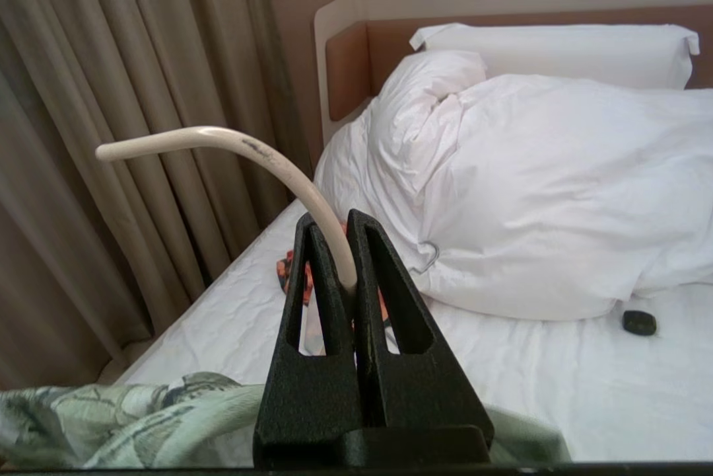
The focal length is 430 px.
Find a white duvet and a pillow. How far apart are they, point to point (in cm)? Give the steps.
White duvet: at (539, 182), depth ~ 88.9 cm
Pillow: at (624, 55), depth ~ 112.1 cm
Difference in the image plane ~ 51.8 cm
Depth difference = 112.1 - 88.9 = 23.2 cm
Distance = sqrt(difference in the image plane**2 + depth difference**2) = sqrt(51.8**2 + 23.2**2) = 56.8 cm
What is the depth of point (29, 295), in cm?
155.1
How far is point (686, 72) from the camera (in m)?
1.123
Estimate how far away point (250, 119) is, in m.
1.999
